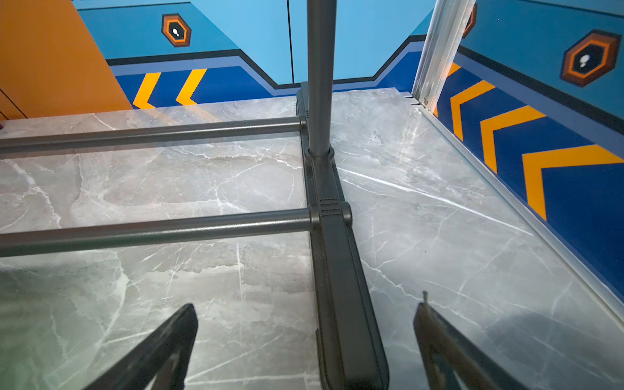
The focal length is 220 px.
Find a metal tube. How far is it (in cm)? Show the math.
Location: (323, 80)
Edge pixels: (308, 78), (332, 78)
Size in pixels = 332 − 308 = 24 px
True size ≈ 2.1 cm
Distance = focal length × true size ÷ size in pixels = 220 × 2.1 ÷ 24 = 19.2 cm
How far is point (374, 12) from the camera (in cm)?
37.7
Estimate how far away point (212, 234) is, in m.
0.190
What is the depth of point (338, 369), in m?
0.121
